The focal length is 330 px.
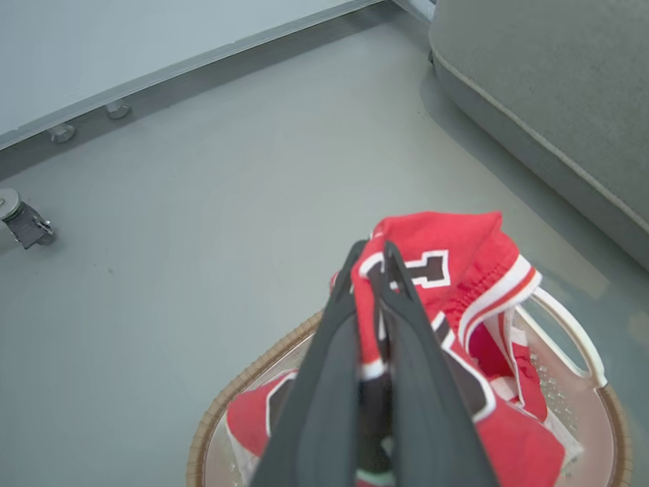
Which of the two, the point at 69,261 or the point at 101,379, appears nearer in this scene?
the point at 101,379

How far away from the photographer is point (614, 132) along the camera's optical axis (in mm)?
312

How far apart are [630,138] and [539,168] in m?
0.132

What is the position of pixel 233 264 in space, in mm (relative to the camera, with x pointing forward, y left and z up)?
(493, 130, -31)

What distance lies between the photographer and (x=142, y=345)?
1.480 ft

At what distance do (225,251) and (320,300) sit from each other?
0.528ft

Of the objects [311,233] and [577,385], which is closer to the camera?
[577,385]

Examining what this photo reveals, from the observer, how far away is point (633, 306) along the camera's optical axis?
0.397m

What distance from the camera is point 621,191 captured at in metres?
0.332

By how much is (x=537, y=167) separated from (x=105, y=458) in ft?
2.186

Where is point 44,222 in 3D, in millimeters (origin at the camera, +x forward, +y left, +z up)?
(530, 420, 31)

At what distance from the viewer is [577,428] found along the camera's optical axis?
0.246m

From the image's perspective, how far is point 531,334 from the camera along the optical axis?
0.924 feet

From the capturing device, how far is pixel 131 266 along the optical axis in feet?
1.664

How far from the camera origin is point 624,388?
354 mm

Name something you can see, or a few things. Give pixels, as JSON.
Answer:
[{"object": "jersey", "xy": [466, 270]}]

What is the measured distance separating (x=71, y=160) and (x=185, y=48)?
0.280 m

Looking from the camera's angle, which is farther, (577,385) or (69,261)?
(69,261)
